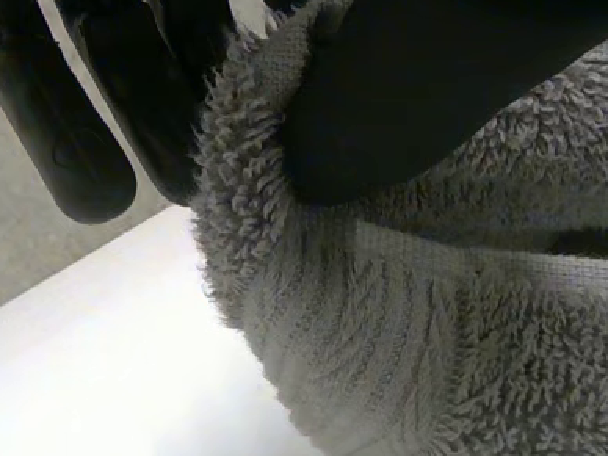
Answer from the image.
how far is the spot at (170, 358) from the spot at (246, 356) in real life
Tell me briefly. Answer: Roughly 6.4 centimetres in a straight line.
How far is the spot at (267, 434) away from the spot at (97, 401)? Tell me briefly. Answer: About 14.2 centimetres apart.
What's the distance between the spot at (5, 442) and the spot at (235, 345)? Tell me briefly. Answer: It comes to 16.5 centimetres.
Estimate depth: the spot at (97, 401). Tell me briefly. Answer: Roughly 36.8 centimetres from the viewpoint.
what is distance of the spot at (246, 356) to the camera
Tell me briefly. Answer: 33.9 centimetres or so.
